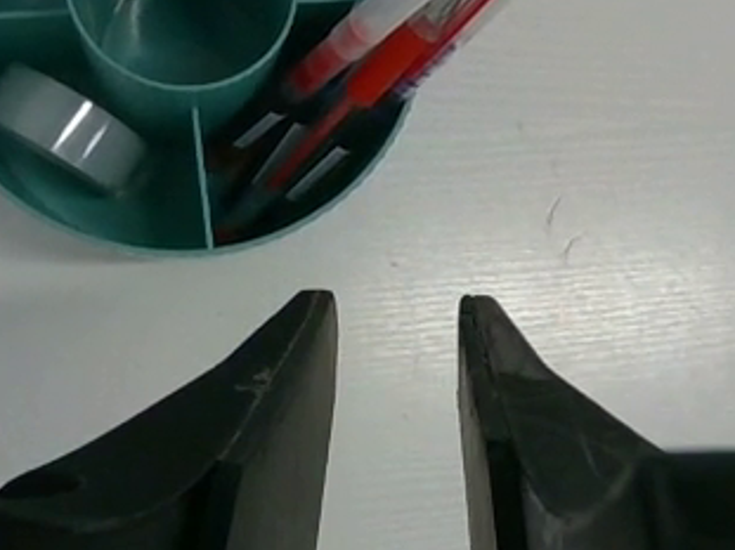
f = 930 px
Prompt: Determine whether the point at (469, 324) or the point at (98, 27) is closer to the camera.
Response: The point at (469, 324)

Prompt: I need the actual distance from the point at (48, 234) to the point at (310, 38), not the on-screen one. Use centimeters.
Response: About 13.7 centimeters

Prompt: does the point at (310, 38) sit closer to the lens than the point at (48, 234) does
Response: Yes

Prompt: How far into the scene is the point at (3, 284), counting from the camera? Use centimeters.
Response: About 35.2 centimeters

